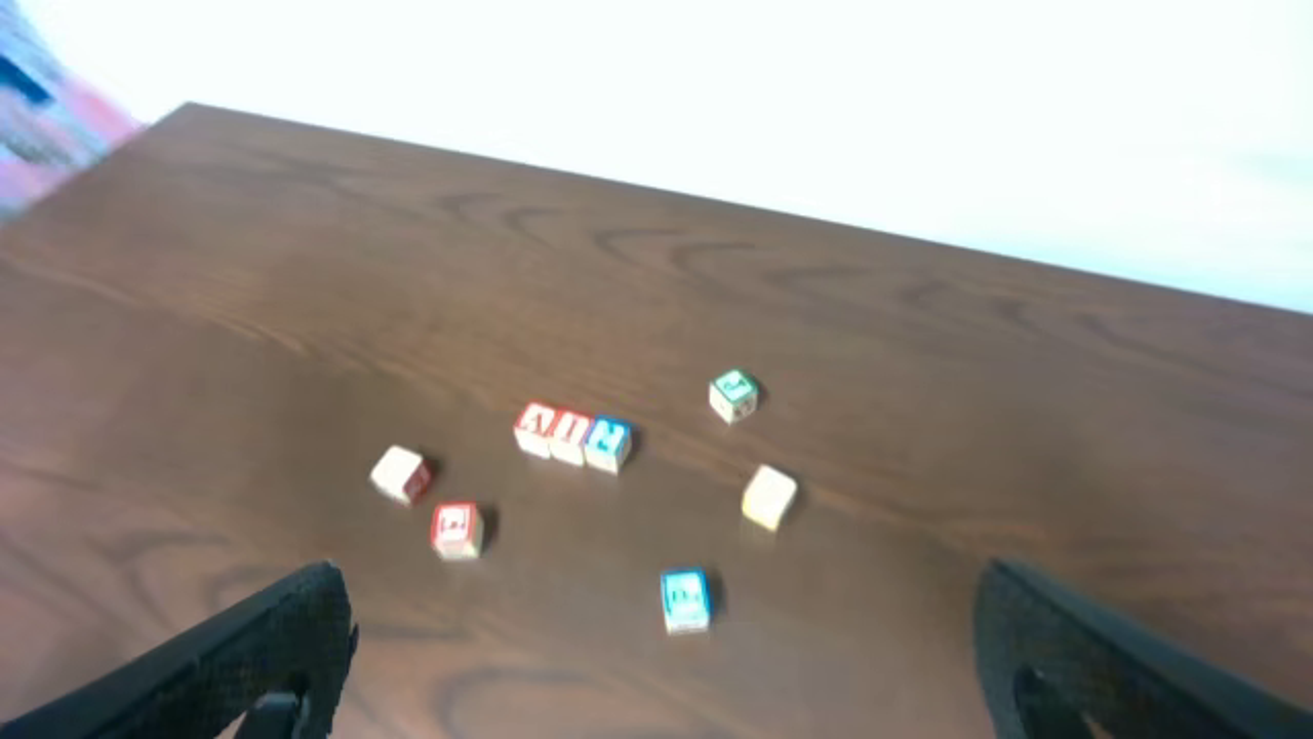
Q1. From the camera's view, which side of the blue block seen at [686, 594] faces away from the cube seen at [458, 522], left or right, so a sideways reach there won't hit the cube seen at [458, 522]?
A1. right

Q2. From the camera's view, which side of the cube seen at [458, 522] should I push, left or right, to slide it toward the blue block seen at [686, 594]?
A2. left

Q3. A puck slides from the red-and-white block seen at [403, 471] horizontally toward the right border of the image. Will it go over the image's central vertical line?
A3. yes

